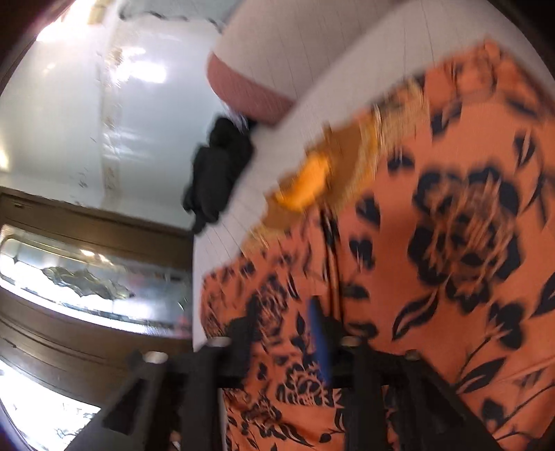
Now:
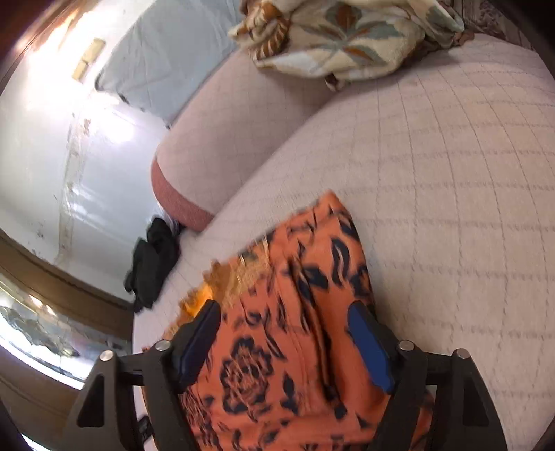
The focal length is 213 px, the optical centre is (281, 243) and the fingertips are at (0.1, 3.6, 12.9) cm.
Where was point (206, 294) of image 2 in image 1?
[316, 169]
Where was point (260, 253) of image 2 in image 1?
[408, 97]
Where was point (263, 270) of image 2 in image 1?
[419, 116]
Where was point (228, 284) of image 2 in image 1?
[360, 143]
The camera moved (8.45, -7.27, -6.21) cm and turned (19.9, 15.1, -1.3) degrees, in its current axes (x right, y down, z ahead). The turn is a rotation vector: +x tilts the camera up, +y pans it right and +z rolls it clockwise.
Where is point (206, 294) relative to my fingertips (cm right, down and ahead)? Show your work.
Same point in image 1: (316, 169)
Lens distortion: too large to triangulate
Depth ~ 31.8 cm
Right of the camera ~ -11.9 cm
Down from the camera ~ 8.1 cm
Offset = (right, down, depth) - fingertips = (-11.9, 8.1, 31.8) - (0.1, 3.6, 12.9) = (-12.0, 4.5, 18.9) cm
Between the fingers? no
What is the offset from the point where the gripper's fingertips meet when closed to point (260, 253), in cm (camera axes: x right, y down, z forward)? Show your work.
Same point in image 1: (408, 97)
Lens distortion: too large to triangulate
Depth ~ 26.4 cm
Right of the camera = (x - centre x) * depth / focal length = (260 - 281) * 26.4 / 213 = -2.6 cm
Down from the camera = (y - centre y) * depth / focal length = (253 - 243) * 26.4 / 213 = 1.2 cm
Offset = (right, down, depth) - fingertips = (-2.6, 1.2, 26.4) - (0.1, 3.6, 12.9) = (-2.7, -2.4, 13.5) cm
Between the fingers? no
